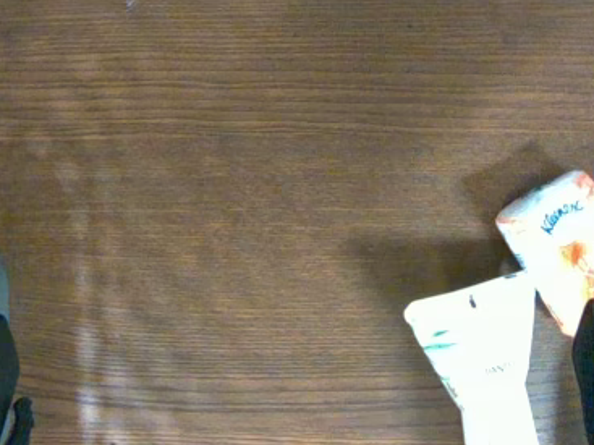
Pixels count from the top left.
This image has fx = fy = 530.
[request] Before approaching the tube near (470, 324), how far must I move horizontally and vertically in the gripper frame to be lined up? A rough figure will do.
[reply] 9 cm right, 12 cm down
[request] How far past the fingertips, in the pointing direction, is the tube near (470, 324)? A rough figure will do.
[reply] roughly 13 cm
